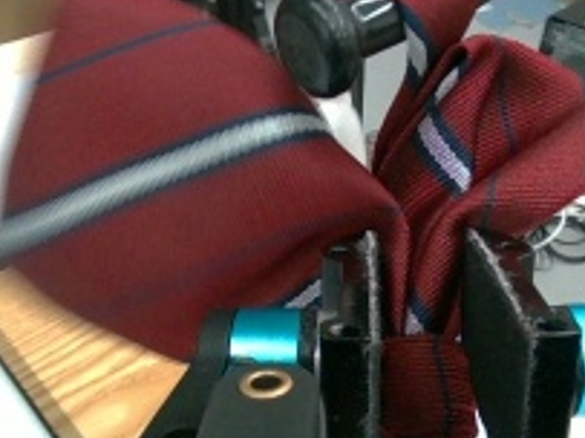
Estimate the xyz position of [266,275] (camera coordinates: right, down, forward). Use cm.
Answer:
(-0.5, 1.1, 11.8)

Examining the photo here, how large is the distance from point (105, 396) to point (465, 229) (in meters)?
0.168

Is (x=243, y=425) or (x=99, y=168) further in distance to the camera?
(x=99, y=168)

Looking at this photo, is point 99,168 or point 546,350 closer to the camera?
point 546,350

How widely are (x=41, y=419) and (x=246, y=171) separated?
0.154 metres

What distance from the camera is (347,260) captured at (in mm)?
96

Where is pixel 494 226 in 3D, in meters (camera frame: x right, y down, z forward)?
(0.036, 0.001, 0.109)

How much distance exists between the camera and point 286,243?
0.114 m

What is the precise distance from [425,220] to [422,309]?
0.018 metres

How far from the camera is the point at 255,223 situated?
0.115 metres

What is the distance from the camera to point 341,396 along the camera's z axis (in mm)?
78

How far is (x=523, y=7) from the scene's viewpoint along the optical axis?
216.6 cm

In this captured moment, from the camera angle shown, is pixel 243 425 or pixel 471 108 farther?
pixel 471 108

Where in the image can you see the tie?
(439, 162)

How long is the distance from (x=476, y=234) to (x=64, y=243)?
75 mm

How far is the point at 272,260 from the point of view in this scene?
116mm

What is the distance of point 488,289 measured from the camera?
0.092 m

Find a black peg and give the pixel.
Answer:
(329, 18)

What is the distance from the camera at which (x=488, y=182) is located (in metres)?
0.112
